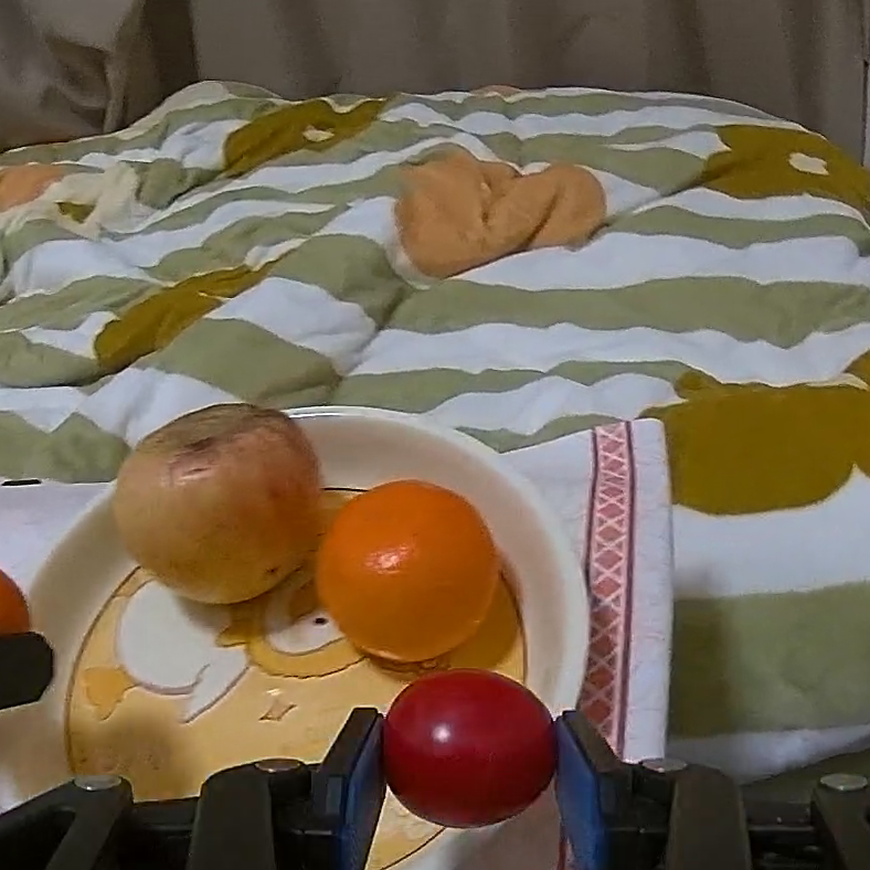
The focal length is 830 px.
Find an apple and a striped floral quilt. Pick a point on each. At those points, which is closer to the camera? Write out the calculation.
Apple: at (221, 499), depth ≈ 24.7 cm
Striped floral quilt: at (410, 297), depth ≈ 76.1 cm
Depths: 24.7 < 76.1
Closer to the camera: apple
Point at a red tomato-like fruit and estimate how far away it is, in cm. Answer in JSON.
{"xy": [469, 748], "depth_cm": 13.0}
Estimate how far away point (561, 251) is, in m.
0.774
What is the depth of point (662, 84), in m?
1.190
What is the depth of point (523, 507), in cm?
26.8
